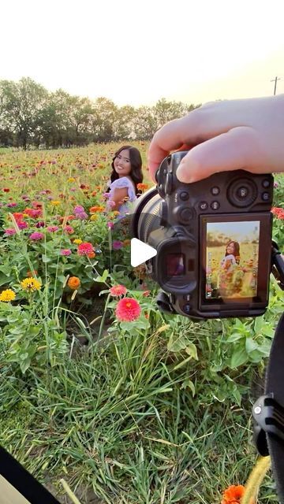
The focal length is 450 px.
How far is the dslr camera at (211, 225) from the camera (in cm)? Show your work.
Edge pixels: (186, 152), (186, 315)
Actual size: about 14.1 cm
Size in the image = 315 - 152 = 163 px
Distance = focal length * actual size / size in the image = 450 * 14.1 / 163 = 38.9 cm
